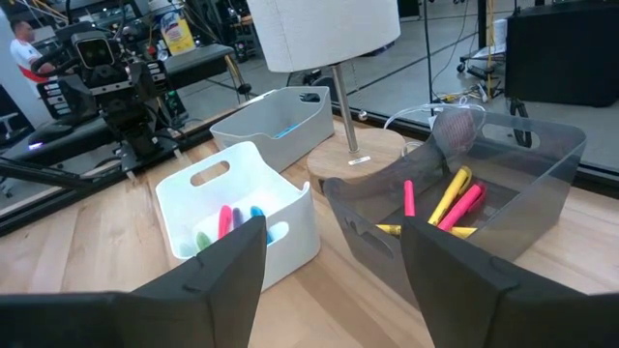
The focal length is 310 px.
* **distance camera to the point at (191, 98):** 449.3 centimeters.
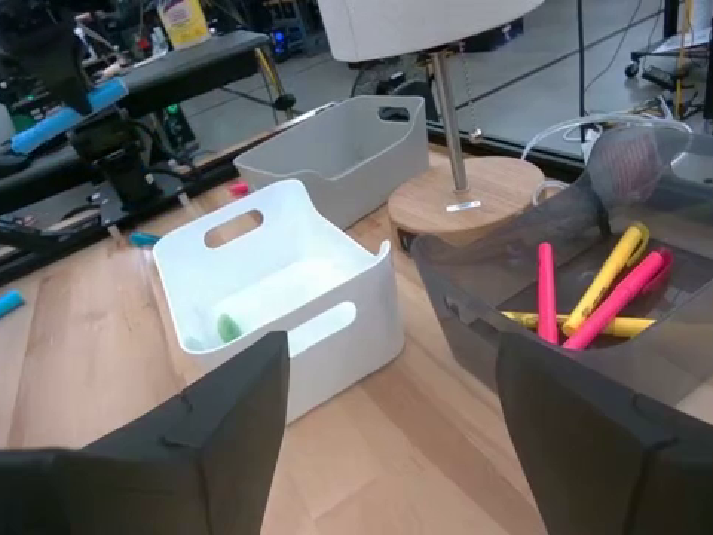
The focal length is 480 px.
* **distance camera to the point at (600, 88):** 293.6 centimeters.
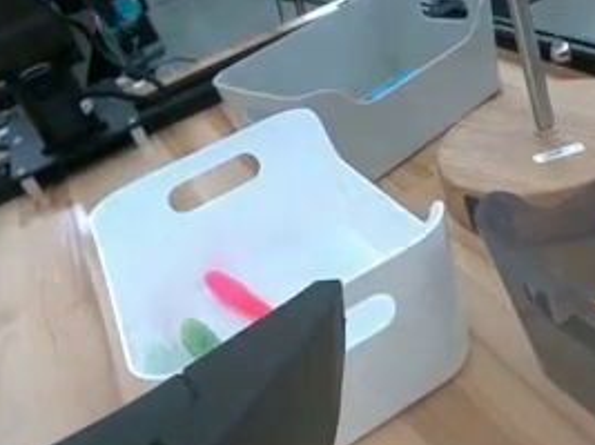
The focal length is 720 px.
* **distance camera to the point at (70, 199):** 69.3 centimeters.
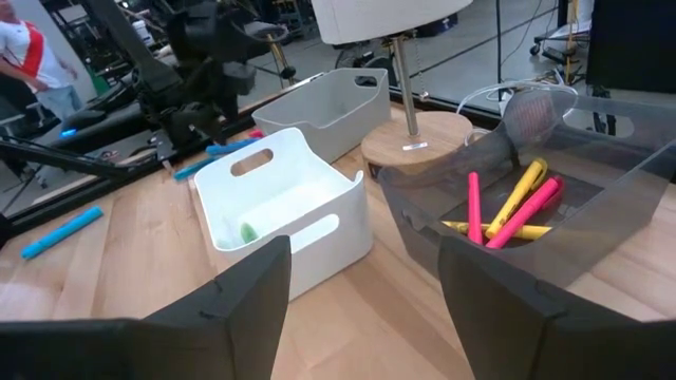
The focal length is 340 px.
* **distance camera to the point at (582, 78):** 218.0 centimeters.
